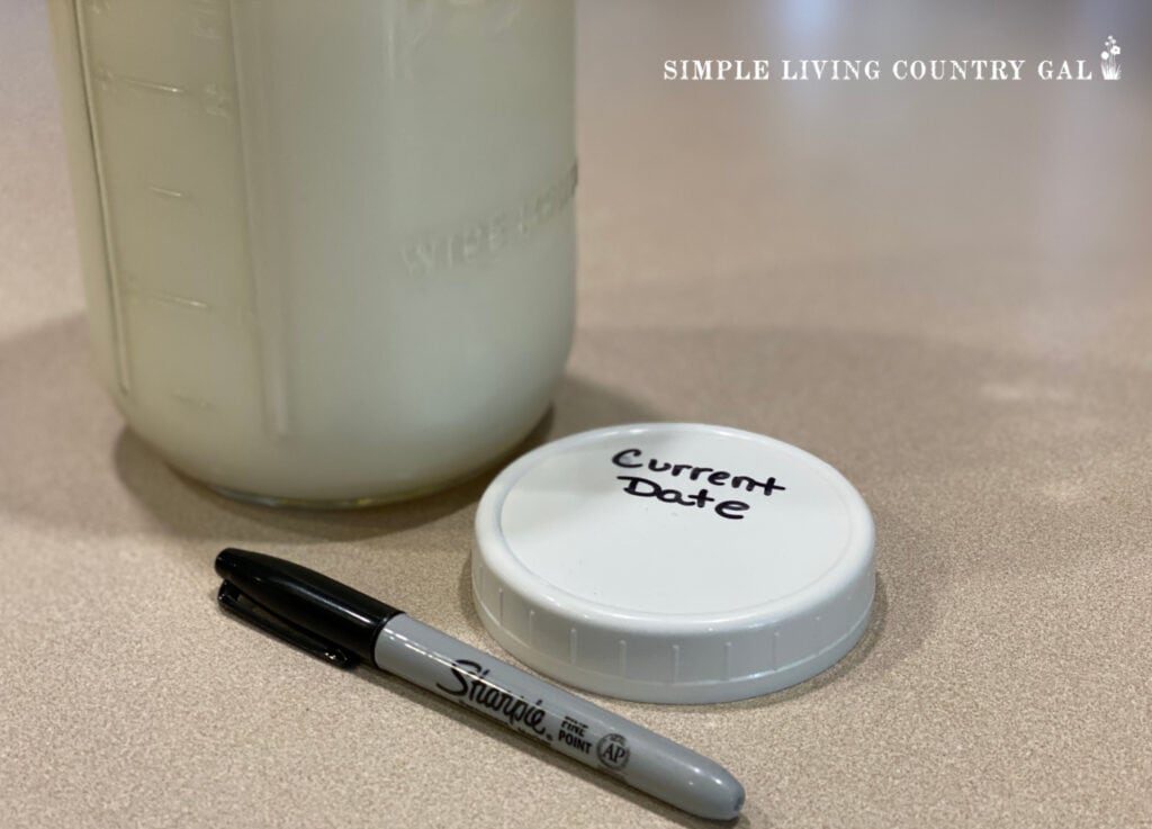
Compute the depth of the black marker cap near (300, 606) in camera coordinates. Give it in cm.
49.2
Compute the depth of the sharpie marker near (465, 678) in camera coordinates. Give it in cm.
47.0
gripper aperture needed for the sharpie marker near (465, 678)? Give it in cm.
1.2
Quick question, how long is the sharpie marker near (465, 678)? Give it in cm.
12.3
